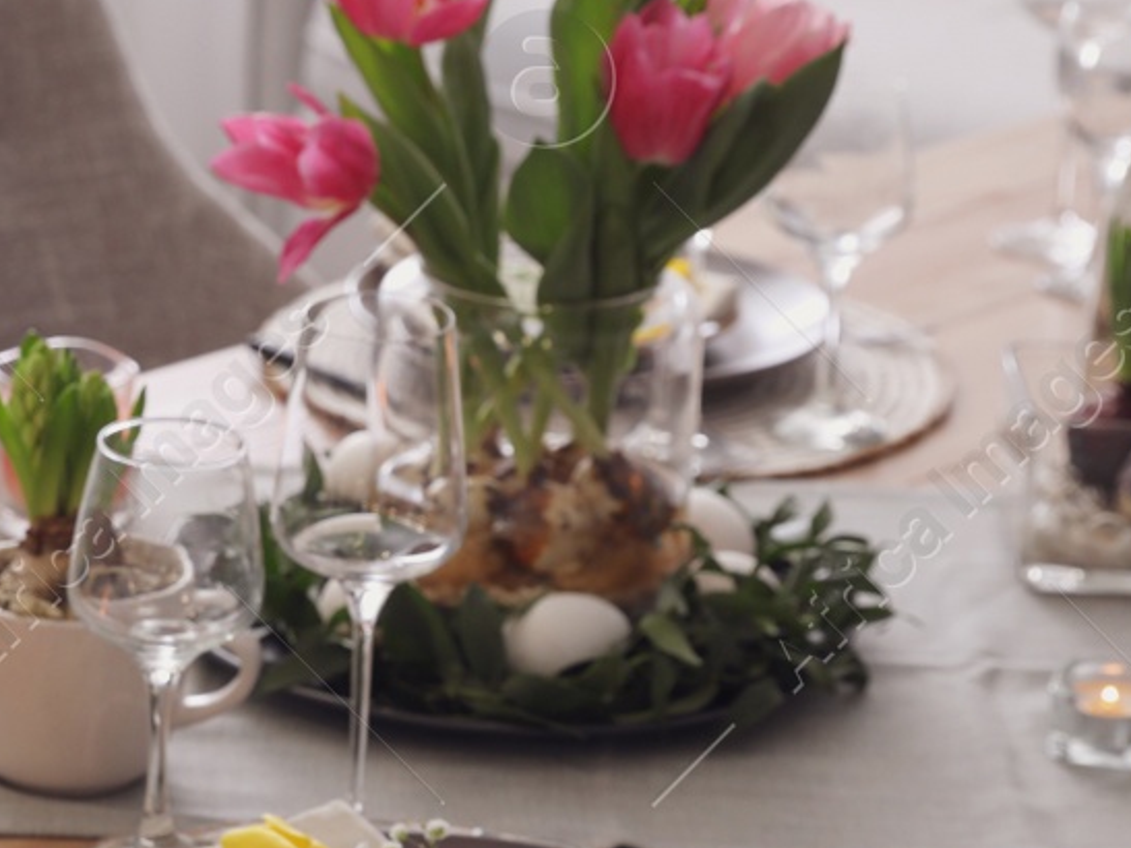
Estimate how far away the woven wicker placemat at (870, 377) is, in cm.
188.8
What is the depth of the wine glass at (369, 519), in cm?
131.4
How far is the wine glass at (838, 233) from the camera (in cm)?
191.6
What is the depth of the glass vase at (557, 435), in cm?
146.8
